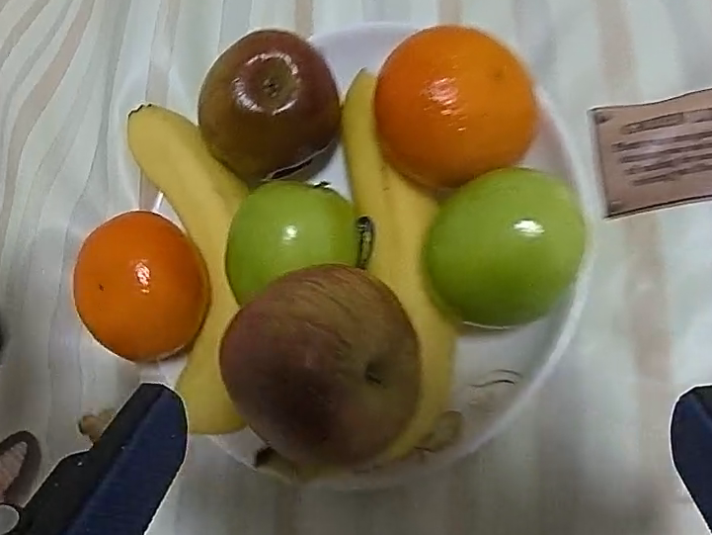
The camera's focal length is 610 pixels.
(1) If the picture were rotated 90 degrees clockwise, would the brown fruit at (323, 351) appear below or above the orange at (455, 97)?
Solution: Above
(2) Suppose a detector swapped the horizontal pixel positions of the brown fruit at (323, 351) and the orange at (455, 97), with x growing rightward. Would the x-value it gives the brown fruit at (323, 351) be too large or too small?
Solution: Too large
(3) Assuming grippers parked at each side edge of the image and the closer one picks things up, will the right gripper pick up the white plate at (499, 369)?
Solution: Yes
